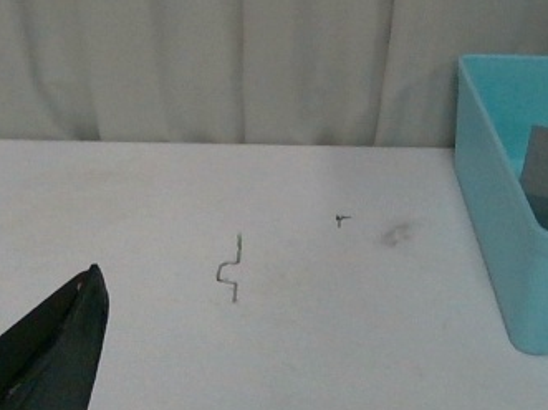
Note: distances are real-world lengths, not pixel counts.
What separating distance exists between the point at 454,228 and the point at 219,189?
0.194 metres

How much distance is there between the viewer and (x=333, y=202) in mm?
540

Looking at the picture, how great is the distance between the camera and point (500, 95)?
0.543 m

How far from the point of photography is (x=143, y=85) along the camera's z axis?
569 millimetres

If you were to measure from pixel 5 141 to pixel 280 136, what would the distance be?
25.7 centimetres

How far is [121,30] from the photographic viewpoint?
52.8 centimetres

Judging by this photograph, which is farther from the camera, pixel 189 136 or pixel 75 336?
pixel 189 136

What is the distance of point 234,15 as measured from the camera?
0.525 meters

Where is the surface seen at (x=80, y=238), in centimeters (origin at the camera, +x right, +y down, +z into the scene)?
(-14.6, 2.5, 51.1)

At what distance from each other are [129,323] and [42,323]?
1.200 feet

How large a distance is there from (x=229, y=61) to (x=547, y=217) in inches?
11.23

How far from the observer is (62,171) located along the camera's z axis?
581 millimetres

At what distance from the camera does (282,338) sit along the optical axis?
0.430 meters

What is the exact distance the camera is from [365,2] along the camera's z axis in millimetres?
509

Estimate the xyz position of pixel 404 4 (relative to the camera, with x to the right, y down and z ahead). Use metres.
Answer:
(0.102, -0.157, 0.500)

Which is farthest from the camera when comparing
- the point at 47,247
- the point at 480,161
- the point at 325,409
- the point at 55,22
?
the point at 55,22

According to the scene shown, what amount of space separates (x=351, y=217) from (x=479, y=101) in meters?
0.133

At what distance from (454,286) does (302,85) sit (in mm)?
216

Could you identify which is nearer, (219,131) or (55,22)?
(55,22)

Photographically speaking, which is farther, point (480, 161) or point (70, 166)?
point (70, 166)

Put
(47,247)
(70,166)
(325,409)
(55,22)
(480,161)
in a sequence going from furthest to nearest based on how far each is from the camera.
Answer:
1. (70,166)
2. (55,22)
3. (47,247)
4. (480,161)
5. (325,409)

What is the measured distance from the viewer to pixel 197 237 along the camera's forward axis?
20.08 inches

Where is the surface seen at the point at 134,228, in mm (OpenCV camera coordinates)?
(-107, 18, 518)
